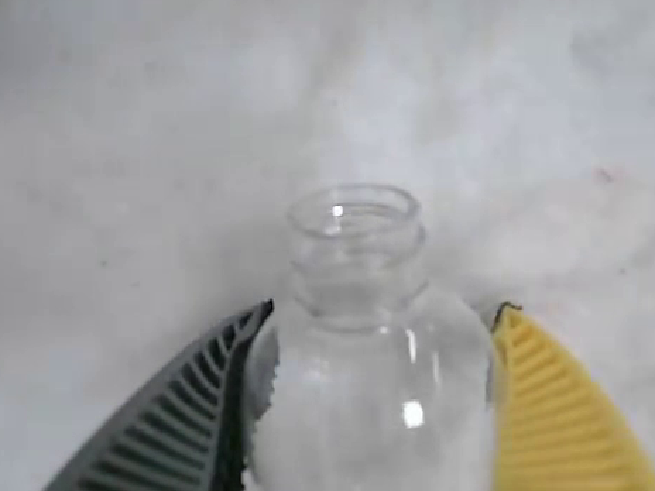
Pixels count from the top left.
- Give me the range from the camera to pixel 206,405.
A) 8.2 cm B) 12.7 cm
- B
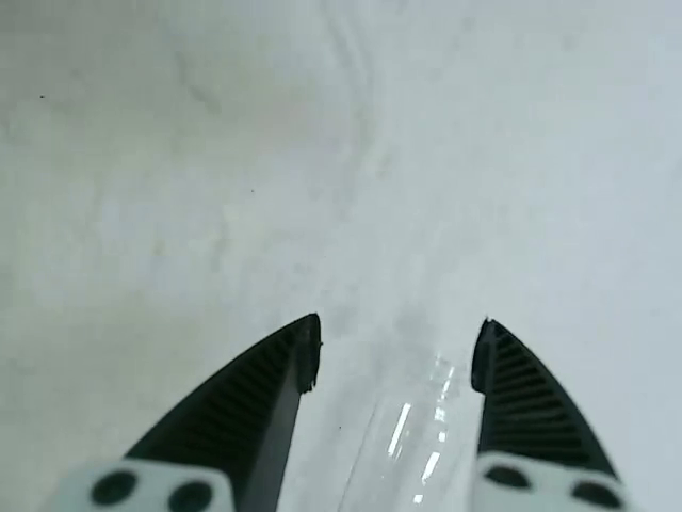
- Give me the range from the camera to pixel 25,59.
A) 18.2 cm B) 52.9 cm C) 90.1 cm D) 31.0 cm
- A
